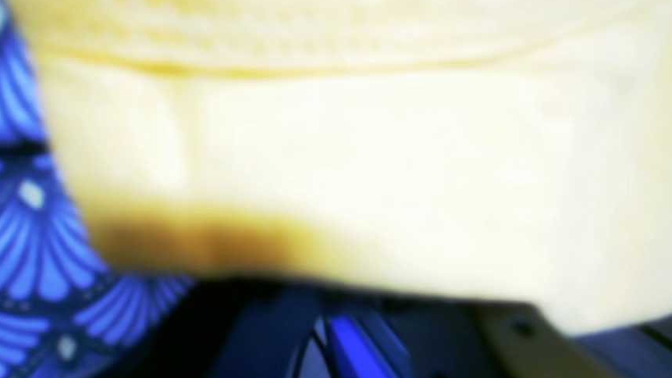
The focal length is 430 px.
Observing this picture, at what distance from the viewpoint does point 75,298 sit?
8.7 centimetres

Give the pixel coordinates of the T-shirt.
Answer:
[392, 104]

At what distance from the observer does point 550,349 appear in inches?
2.43

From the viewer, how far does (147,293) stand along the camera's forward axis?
91 millimetres

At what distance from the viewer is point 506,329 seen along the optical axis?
66 millimetres

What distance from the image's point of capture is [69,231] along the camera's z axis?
0.08 m

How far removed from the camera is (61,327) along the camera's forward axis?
8.8cm
